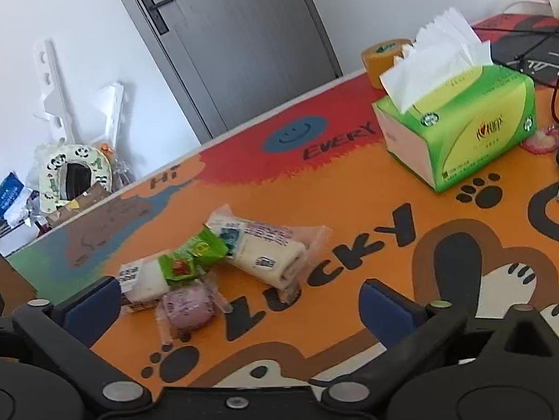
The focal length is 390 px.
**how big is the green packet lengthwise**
6.0 cm

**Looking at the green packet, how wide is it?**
2.7 cm

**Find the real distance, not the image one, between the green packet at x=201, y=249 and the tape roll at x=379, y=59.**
36.4 cm

